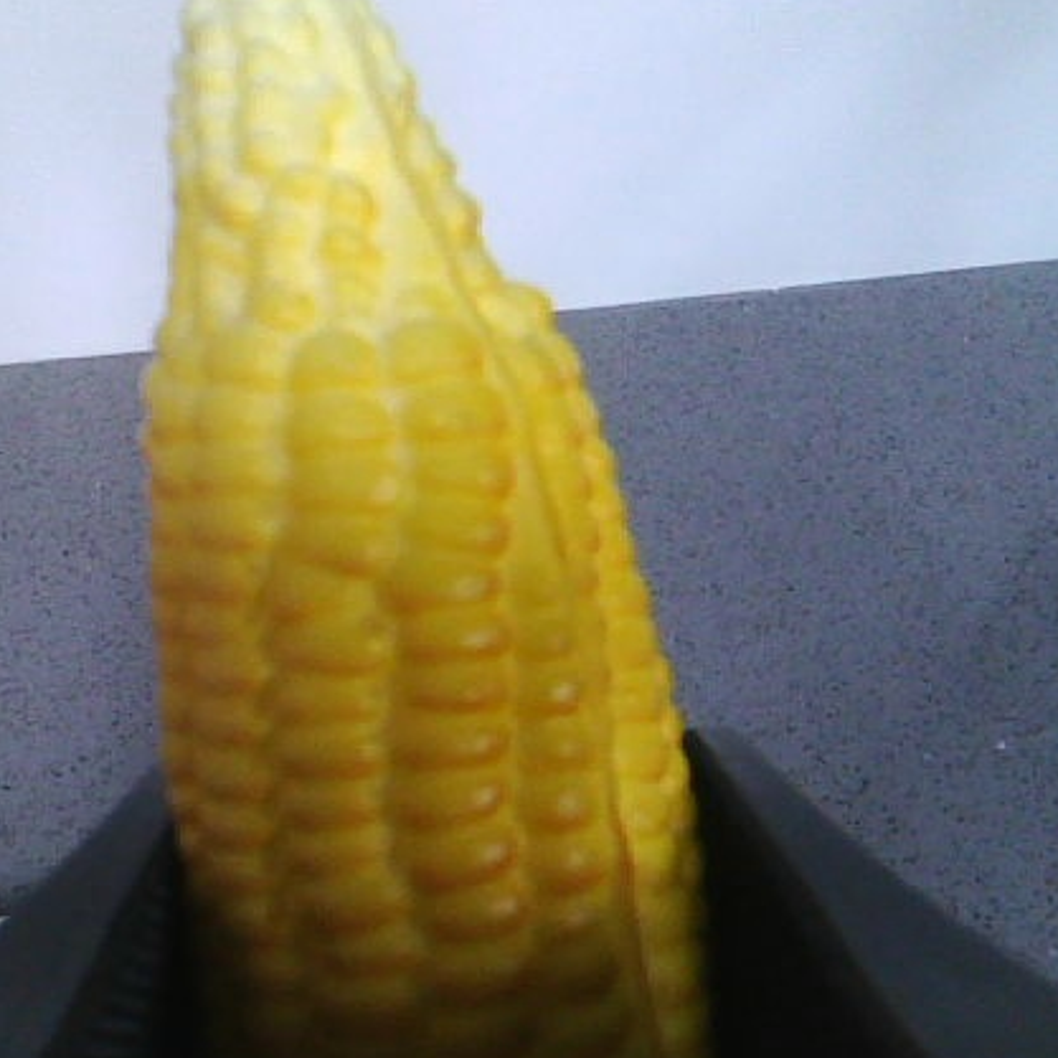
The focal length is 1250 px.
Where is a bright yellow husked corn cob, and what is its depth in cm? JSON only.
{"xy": [422, 724], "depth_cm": 9.0}
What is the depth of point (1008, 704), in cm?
49.9
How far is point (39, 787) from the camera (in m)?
0.475
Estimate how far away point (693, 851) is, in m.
0.104
